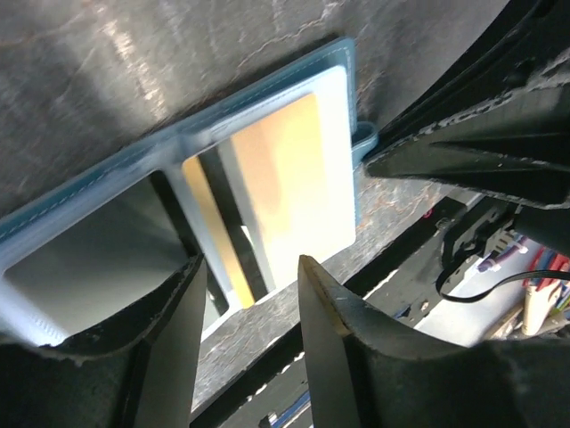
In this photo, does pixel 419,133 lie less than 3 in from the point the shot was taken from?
No
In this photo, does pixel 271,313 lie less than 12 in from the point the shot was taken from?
Yes
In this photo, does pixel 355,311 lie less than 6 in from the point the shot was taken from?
Yes
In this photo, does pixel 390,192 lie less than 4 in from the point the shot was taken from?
No
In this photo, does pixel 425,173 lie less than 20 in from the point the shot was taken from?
Yes
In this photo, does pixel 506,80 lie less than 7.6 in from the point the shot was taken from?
Yes
